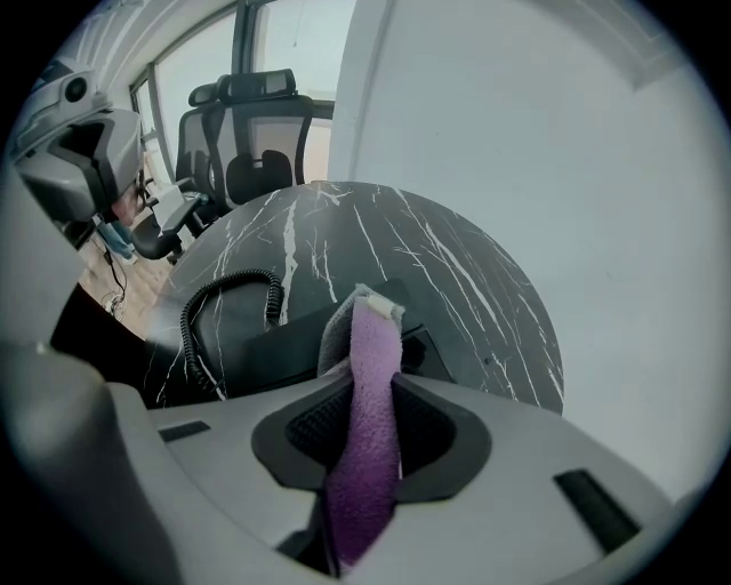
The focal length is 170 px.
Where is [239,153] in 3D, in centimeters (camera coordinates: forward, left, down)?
(54.6, 60.0, -63.0)

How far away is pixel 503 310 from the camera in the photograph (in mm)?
289

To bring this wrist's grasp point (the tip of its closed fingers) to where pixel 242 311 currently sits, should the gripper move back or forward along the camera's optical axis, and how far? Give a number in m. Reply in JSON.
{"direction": "forward", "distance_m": 0.088}

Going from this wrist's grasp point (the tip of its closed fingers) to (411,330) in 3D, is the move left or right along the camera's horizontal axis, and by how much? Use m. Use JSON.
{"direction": "right", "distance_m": 0.037}

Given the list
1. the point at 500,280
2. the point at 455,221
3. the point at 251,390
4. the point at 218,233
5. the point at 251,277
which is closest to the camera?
the point at 251,390

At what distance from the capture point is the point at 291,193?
1.239 ft

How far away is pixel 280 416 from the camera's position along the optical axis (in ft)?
0.177

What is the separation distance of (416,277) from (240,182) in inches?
35.77

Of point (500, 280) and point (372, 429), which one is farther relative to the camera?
point (500, 280)

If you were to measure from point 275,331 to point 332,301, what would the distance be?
0.101 meters

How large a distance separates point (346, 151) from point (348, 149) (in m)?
0.014

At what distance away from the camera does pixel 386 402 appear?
0.300 ft

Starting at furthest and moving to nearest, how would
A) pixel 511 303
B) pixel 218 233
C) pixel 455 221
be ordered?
1. pixel 455 221
2. pixel 511 303
3. pixel 218 233

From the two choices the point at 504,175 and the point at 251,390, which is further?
the point at 504,175

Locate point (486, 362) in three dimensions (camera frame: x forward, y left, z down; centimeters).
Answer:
(22.1, -17.3, 10.7)

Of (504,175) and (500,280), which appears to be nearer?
(500,280)

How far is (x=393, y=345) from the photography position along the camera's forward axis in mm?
109

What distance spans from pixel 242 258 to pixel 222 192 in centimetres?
74.5

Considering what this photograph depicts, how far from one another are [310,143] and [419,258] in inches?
31.77

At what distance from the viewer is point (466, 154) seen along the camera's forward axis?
49.8cm

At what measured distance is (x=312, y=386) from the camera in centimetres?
8.4

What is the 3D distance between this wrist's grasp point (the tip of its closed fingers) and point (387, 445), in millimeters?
46

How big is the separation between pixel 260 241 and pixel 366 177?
630mm

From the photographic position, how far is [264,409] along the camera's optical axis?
5.6 centimetres

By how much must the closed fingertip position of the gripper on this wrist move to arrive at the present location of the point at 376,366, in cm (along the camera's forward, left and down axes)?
(-0.5, -1.0, -0.7)

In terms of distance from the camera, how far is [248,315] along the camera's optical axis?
0.193 m

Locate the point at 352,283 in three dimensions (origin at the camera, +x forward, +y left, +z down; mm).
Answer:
(256, 27, -11)
